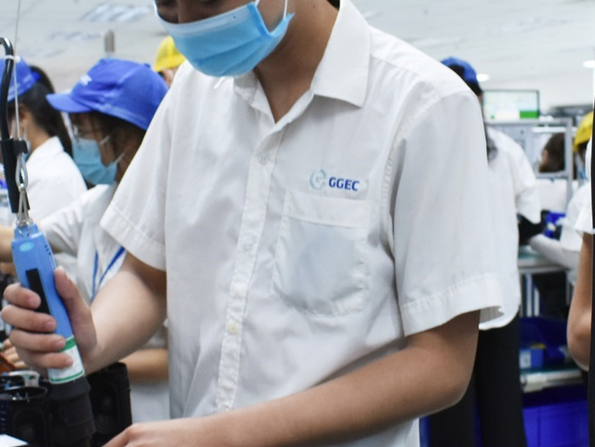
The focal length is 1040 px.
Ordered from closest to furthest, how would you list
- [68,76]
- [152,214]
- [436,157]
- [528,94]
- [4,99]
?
[4,99] < [436,157] < [152,214] < [528,94] < [68,76]

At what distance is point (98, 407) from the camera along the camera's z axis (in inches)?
64.7

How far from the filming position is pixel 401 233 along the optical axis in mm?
1362

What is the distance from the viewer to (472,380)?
342 cm

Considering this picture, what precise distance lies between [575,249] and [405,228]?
2810 millimetres

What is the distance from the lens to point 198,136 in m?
1.55

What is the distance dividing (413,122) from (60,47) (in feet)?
41.1

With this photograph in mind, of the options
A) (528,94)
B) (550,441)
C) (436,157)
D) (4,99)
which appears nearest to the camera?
(4,99)

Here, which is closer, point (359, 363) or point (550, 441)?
point (359, 363)

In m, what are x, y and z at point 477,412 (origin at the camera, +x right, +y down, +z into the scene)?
(0.61, 0.64, 3.47)

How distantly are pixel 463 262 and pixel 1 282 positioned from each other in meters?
2.05

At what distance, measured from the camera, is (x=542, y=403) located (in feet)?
13.4

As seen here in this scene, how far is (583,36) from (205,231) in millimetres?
12325

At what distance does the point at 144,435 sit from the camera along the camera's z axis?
1.18m

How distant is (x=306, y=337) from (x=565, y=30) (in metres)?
12.0

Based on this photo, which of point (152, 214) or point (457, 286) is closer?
point (457, 286)

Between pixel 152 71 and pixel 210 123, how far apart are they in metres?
0.99

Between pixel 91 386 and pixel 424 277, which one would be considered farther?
pixel 91 386

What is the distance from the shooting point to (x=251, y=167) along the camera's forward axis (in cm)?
146

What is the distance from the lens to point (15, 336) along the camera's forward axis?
1.22 meters

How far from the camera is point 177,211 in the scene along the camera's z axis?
1.55m

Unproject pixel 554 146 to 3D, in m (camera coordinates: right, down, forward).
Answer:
(1.63, -0.49, 6.49)

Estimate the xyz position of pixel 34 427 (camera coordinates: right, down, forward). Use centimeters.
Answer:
(-34, 27, 139)
